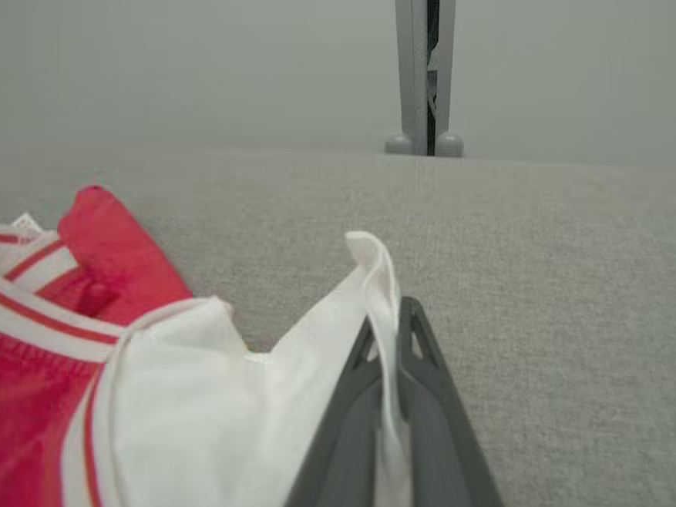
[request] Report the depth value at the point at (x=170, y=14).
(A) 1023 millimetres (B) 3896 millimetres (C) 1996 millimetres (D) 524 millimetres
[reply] (D)
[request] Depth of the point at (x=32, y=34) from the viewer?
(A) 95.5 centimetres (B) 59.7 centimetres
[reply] (B)
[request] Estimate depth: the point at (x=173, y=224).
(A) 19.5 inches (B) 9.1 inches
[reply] (B)
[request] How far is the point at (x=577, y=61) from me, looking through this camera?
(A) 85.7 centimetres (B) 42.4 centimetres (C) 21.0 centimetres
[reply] (B)
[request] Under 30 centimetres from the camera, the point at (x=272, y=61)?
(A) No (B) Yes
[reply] (A)
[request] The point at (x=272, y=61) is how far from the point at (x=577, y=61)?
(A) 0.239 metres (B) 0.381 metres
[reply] (B)
